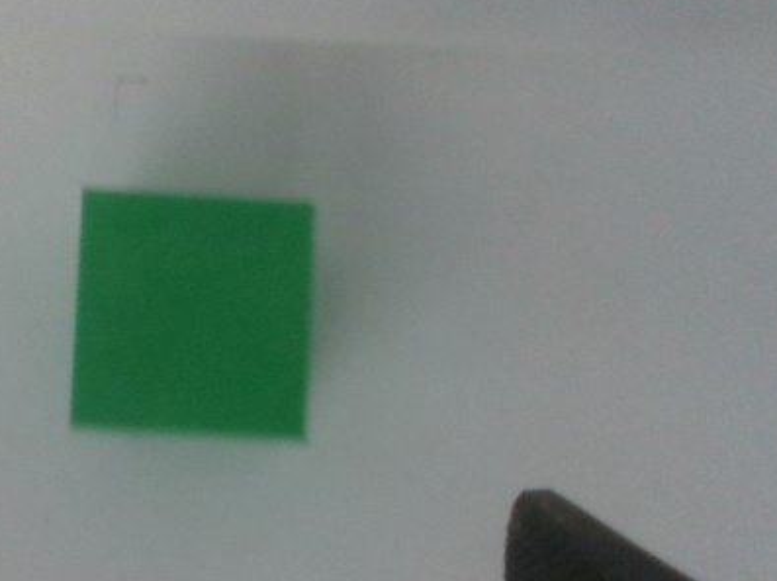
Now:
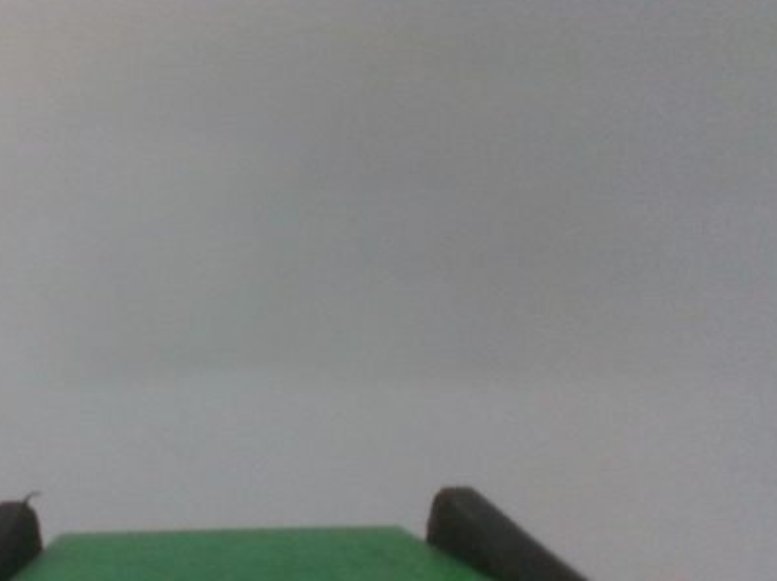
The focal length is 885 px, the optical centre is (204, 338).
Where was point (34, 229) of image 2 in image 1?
hidden
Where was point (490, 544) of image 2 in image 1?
on the gripper
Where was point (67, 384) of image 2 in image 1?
hidden
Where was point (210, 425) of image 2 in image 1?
[431, 424]
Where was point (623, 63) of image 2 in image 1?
out of view
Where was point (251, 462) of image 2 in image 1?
[469, 461]
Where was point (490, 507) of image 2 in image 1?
on the gripper
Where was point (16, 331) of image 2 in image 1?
hidden
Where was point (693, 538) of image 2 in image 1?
out of view
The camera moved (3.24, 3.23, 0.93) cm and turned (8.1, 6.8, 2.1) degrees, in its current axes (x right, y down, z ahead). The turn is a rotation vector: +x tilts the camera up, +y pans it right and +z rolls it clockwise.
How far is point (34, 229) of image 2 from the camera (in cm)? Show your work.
Match in image 1: hidden, so can't triangulate
Depth by eye ≈ 22.9 cm
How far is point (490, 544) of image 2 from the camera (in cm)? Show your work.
Match in image 1: it moves with the camera, so can't triangulate
Depth by eye ≈ 10.0 cm
